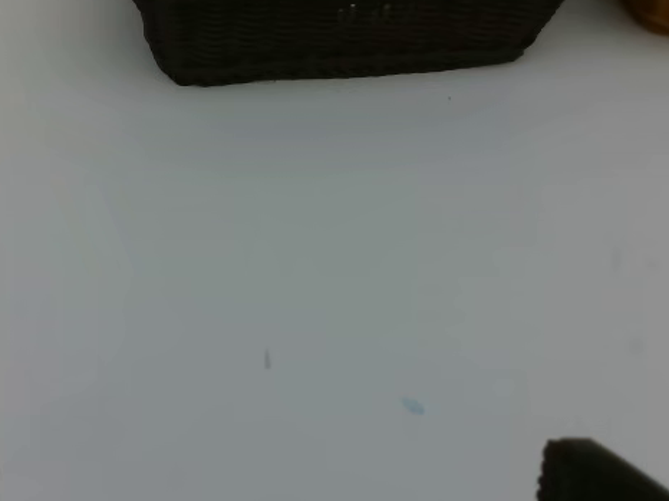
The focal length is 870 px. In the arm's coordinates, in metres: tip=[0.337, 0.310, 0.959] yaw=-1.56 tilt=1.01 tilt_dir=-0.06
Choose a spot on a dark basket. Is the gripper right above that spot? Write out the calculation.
Dark basket: pixel (349, 17)
Spot straight below the gripper: below the picture
Offset right in the picture ≈ 0.083 m
Offset up in the picture ≈ 0.349 m
Picture right, in the arm's axes = (cos(yaw), sin(yaw)) = (cos(-1.56), sin(-1.56)) = (0.011, -1.000)
Picture up, in the arm's axes = (-sin(yaw), cos(yaw)) = (1.000, 0.011)
Move = offset right × picture right + offset up × picture up = 0.083 × (0.011, -1.000) + 0.349 × (1.000, 0.011) = (0.350, -0.079) m
New position = tip + move = (0.337, 0.310) + (0.350, -0.079) = (0.687, 0.231) m
Length of the move = √(0.350² + (-0.079)²) = 0.359 m
Lined up (within 0.02 m)? 0.359 ≥ 0.02, so no
